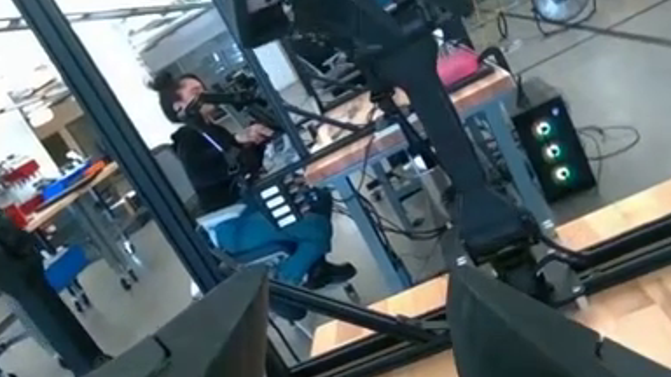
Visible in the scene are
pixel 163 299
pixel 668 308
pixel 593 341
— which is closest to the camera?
pixel 593 341

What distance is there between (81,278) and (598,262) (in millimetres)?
5210

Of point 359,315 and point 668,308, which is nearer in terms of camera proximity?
point 668,308

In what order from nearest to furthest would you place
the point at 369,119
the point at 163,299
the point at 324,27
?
the point at 324,27 < the point at 369,119 < the point at 163,299

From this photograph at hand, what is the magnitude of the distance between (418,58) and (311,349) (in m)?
0.52

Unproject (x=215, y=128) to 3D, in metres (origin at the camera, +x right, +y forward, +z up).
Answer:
(-0.503, 2.358, 0.252)

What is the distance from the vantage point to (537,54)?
518.4 cm

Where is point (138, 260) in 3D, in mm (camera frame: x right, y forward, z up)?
(-1913, 5423, -704)

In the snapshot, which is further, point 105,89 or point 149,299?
point 149,299

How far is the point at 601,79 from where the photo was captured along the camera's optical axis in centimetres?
392.3

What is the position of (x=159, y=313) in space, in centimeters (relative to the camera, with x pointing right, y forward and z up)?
(-128.9, 409.4, -91.5)

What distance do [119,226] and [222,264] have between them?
4.89 metres

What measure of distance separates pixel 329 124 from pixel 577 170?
1.20m

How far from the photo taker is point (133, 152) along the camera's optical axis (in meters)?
0.71

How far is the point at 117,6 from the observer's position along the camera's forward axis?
180.86 inches

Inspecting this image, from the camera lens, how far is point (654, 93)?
3323 mm

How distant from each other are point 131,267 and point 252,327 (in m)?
5.52

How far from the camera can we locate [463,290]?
98 millimetres

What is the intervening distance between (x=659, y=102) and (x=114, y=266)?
4422 mm

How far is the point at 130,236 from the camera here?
216.46 inches

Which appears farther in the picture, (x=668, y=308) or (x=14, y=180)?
(x=14, y=180)

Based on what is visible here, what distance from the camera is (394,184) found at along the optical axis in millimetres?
3423

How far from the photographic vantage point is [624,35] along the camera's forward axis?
449.1 centimetres
